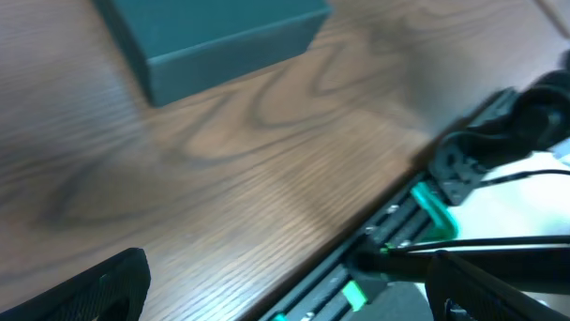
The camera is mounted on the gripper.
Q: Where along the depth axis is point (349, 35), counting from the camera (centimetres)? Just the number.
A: 45
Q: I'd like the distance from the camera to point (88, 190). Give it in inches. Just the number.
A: 11
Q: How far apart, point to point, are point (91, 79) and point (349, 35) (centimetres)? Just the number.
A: 34
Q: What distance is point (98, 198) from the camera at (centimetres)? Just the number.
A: 27
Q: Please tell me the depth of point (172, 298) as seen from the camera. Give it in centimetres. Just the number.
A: 27
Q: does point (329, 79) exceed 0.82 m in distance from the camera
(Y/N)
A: N
